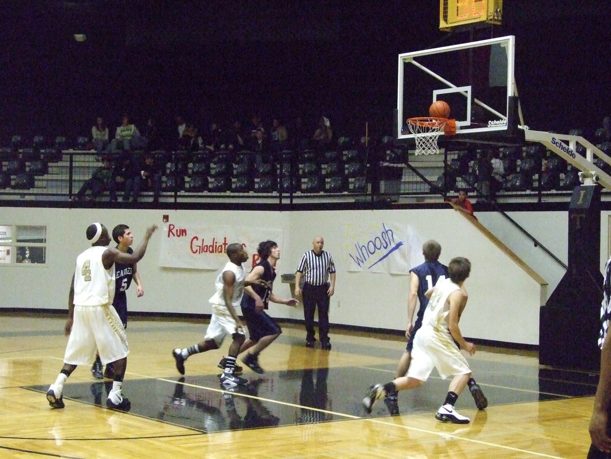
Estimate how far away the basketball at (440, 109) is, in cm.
1232.0
